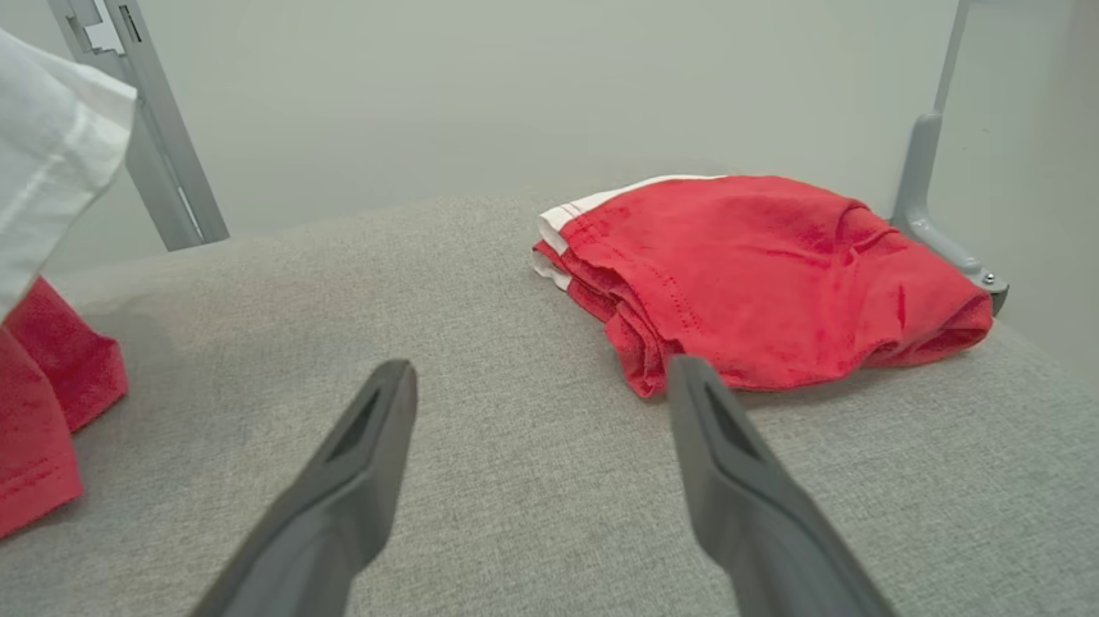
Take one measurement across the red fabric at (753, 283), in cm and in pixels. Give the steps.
True size: about 17.0 cm
Opposite edges: (571, 296), (954, 269)
Size in pixels = sqrt((954 - 571)^2 + (296 - 269)^2) = 384 px
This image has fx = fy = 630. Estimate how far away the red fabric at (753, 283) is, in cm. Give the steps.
Distance from the camera = focal length * true size / size in pixels = 630 * 17.0 / 384 = 27.9 cm
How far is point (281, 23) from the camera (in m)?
0.656
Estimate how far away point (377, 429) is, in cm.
8.9
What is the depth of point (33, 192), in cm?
19.7
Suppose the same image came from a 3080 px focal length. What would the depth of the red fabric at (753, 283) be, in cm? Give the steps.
Distance from the camera = focal length * true size / size in pixels = 3080 * 17.0 / 384 = 136.4 cm
